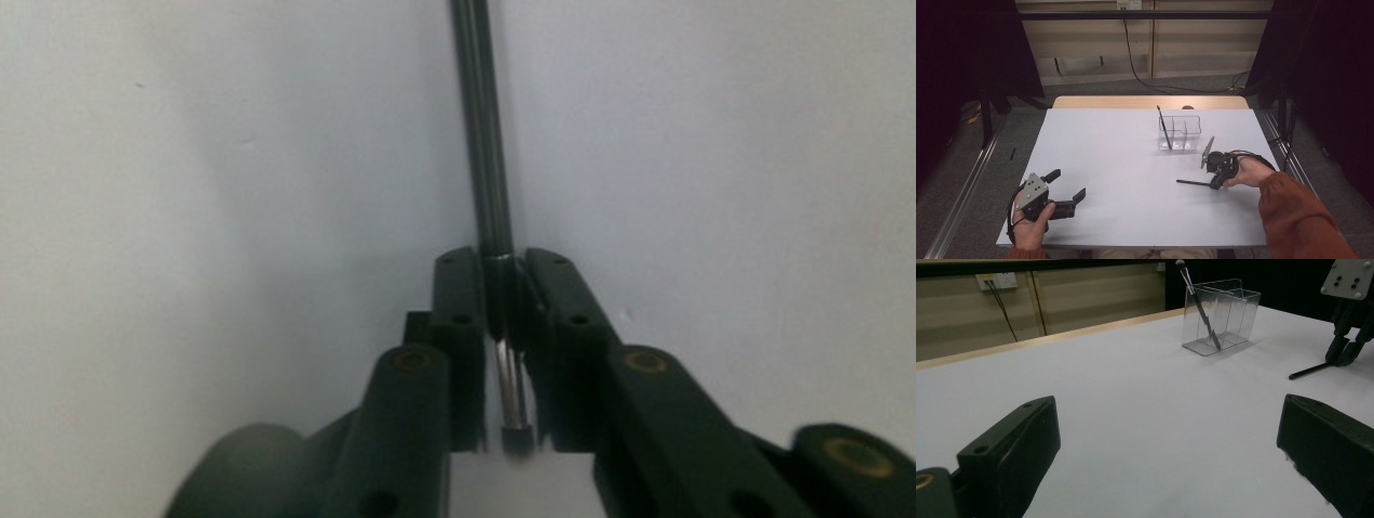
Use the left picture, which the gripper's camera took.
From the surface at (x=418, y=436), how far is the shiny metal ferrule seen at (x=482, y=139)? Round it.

about 0.06 m

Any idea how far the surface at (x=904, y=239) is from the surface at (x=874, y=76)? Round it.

about 0.04 m

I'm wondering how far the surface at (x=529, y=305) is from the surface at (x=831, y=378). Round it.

about 0.08 m

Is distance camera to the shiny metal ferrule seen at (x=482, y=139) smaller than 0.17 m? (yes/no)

yes

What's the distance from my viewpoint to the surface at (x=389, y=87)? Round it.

about 0.10 m

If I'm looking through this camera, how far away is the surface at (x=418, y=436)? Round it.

about 0.05 m

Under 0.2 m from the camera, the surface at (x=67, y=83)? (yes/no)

yes

